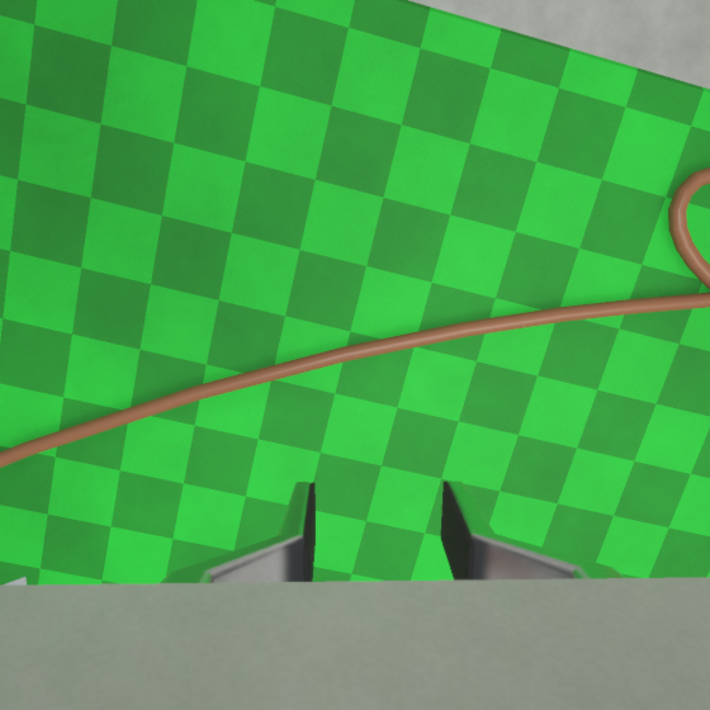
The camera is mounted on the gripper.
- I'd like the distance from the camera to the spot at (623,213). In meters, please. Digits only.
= 0.218
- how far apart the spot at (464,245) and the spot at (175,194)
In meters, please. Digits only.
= 0.120
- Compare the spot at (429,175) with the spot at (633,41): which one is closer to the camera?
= spot at (429,175)
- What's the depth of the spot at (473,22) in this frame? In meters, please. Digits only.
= 0.201
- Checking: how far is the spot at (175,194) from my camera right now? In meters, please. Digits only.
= 0.211
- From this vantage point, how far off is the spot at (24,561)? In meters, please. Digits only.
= 0.243
